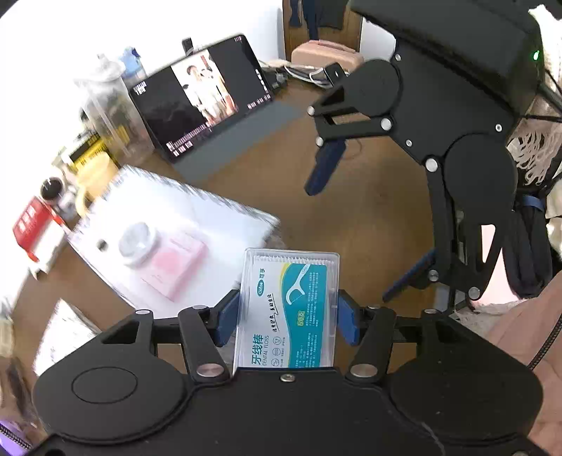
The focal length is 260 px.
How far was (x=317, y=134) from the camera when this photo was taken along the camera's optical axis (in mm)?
480

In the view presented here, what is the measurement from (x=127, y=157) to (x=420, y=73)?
57.5cm

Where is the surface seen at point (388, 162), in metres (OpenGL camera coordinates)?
(0.176, 0.119, -0.424)

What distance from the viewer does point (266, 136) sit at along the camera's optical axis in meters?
0.49

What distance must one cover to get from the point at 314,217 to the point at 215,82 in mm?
358

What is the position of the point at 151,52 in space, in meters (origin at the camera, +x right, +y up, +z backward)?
(-0.391, 0.512, -0.547)

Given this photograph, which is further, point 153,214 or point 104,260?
point 153,214

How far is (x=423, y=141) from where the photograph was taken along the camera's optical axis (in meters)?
0.12

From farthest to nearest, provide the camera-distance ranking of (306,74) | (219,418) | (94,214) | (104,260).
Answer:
(306,74) > (104,260) > (94,214) > (219,418)

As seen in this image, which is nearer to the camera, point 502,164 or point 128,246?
point 502,164

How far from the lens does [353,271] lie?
0.33 metres

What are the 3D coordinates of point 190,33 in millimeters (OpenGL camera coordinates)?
(-319, 645, -632)

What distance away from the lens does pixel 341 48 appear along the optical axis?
2.940ft

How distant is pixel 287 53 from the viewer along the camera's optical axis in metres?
1.07

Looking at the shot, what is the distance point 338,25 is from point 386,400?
128.6 cm

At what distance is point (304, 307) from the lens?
136mm

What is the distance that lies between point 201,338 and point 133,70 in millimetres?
656

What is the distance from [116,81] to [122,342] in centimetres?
49.8

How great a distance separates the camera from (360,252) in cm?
33.8

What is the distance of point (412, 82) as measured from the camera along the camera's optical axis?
11.9cm

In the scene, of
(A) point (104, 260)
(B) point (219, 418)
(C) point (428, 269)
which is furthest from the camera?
(A) point (104, 260)

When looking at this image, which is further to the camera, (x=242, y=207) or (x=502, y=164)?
(x=242, y=207)

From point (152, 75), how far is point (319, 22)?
36.23 inches
